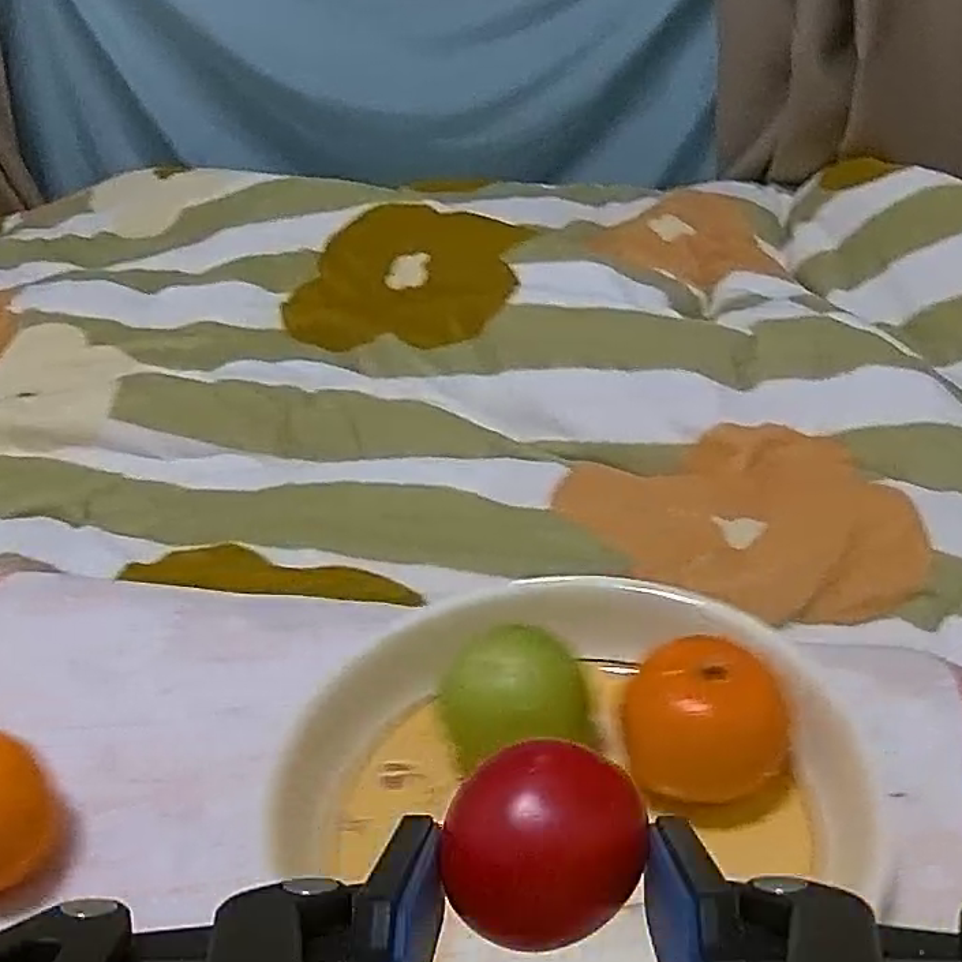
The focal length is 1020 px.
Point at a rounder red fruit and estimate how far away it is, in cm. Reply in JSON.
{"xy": [546, 839], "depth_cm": 13.1}
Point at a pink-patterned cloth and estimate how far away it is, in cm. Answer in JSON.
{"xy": [195, 703], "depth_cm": 38.6}
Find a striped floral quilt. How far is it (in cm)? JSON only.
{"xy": [468, 348], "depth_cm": 89.0}
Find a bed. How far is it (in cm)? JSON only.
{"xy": [523, 416], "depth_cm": 84.2}
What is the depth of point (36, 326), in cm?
99.7
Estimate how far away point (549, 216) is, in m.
1.155
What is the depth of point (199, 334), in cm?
97.1
